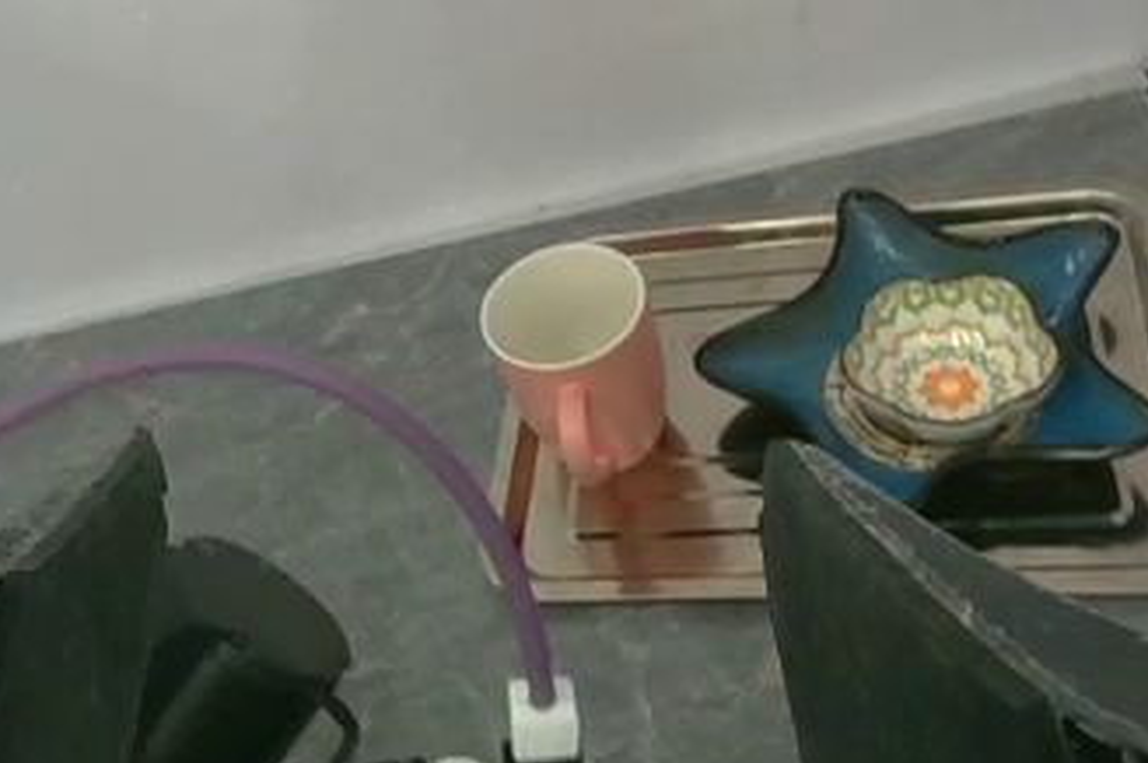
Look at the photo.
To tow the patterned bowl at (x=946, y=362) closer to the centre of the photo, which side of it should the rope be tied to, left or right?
Left.
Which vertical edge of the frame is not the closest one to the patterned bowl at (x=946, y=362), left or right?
Left.
